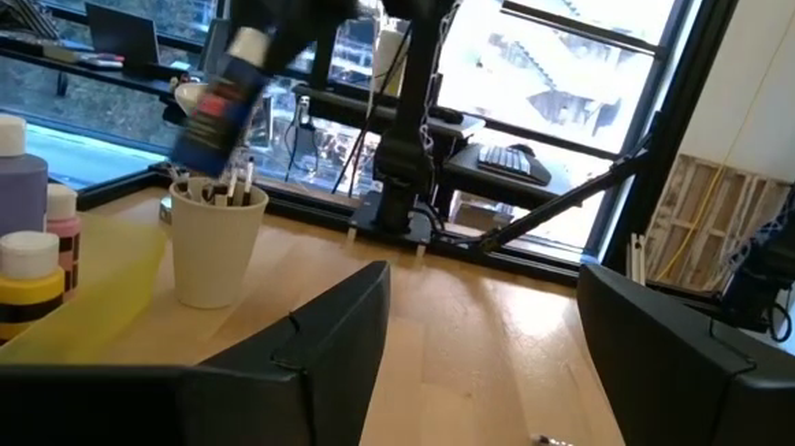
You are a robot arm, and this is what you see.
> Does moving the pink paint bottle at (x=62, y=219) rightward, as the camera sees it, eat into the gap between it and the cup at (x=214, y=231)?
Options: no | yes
yes
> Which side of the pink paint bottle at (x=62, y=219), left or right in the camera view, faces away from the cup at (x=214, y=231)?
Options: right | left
left
